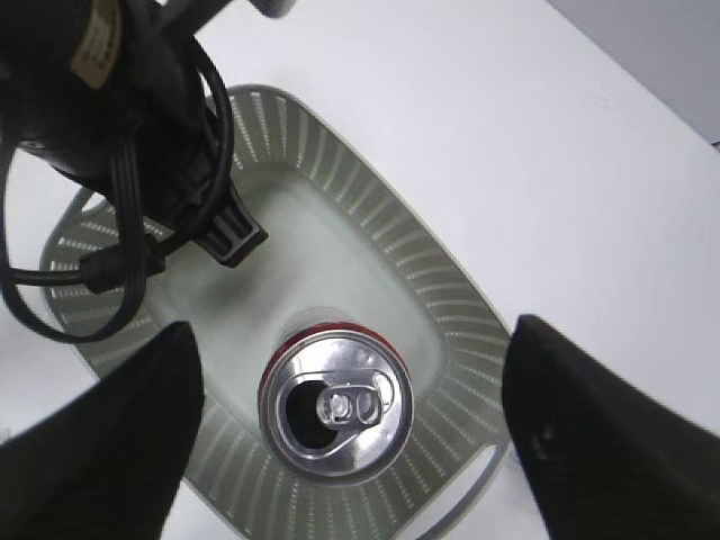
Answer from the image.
3D dist the surface at x=119, y=351 to the surface at x=387, y=206: 18.8 cm
pixel of the basket: x=371, y=241
